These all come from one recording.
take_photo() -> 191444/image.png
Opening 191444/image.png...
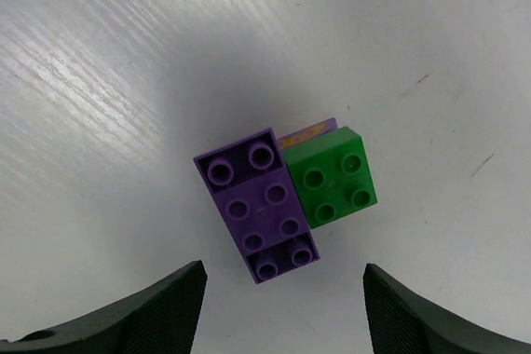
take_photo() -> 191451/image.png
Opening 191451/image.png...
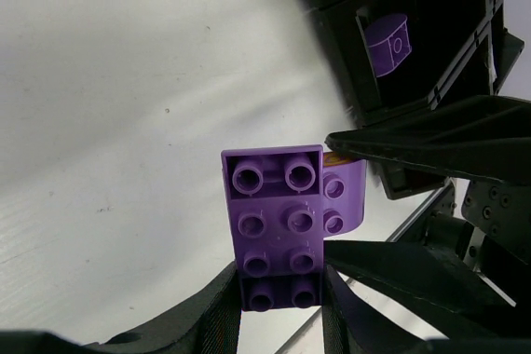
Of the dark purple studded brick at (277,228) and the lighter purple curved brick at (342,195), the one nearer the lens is the dark purple studded brick.
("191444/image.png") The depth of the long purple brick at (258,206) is 146 mm.
